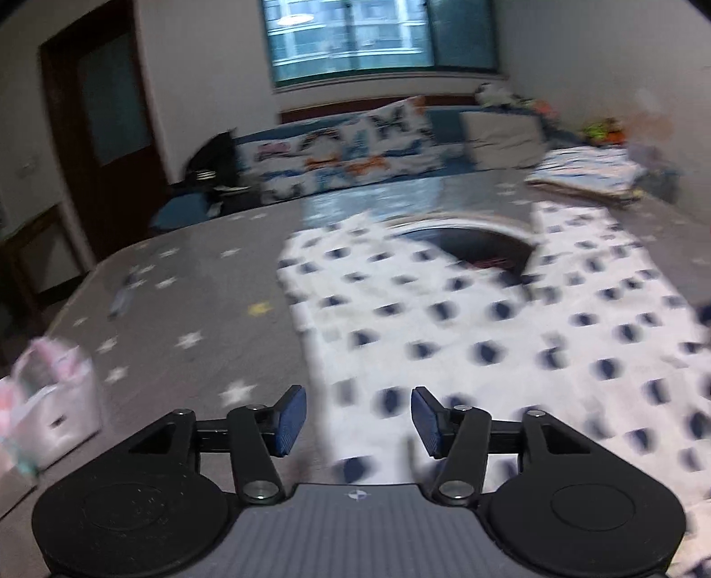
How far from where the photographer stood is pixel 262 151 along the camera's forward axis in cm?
172.7

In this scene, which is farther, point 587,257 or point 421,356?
point 587,257

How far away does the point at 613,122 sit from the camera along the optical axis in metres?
1.446

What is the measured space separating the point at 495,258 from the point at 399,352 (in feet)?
0.568

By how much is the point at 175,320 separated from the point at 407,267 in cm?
24.7

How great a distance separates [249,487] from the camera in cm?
5.8

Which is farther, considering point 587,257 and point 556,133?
point 556,133

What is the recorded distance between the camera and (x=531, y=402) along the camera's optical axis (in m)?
0.179

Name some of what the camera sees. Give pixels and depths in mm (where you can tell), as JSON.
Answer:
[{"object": "white polka-dot garment", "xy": [492, 337], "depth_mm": 234}, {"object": "window", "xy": [352, 33]}, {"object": "grey star-patterned bench", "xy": [176, 302], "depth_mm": 340}]

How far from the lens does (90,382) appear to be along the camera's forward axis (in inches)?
9.38

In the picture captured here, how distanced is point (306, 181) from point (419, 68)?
5.564 feet

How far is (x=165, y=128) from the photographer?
168.1cm

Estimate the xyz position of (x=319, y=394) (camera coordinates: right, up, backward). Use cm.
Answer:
(-2.4, -6.9, -21.1)

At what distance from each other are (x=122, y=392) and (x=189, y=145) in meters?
2.031

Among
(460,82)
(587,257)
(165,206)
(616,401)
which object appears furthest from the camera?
(460,82)

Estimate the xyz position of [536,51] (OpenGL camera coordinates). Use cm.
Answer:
(143.1, 194.4, -189.4)

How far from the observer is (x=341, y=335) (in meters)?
0.260

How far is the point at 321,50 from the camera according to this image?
2220 mm
